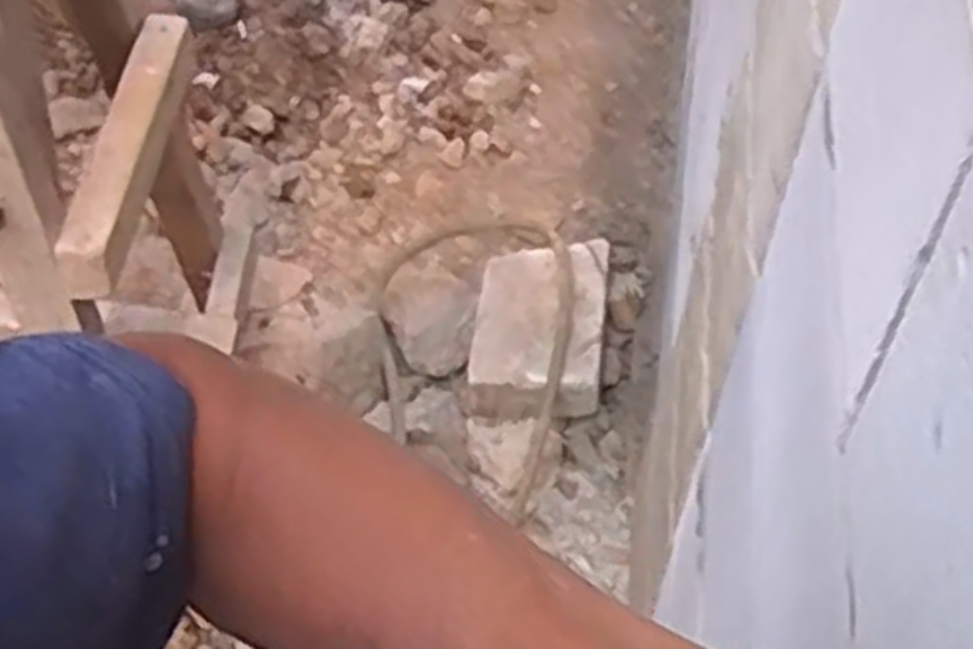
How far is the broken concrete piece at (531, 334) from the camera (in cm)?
171.7
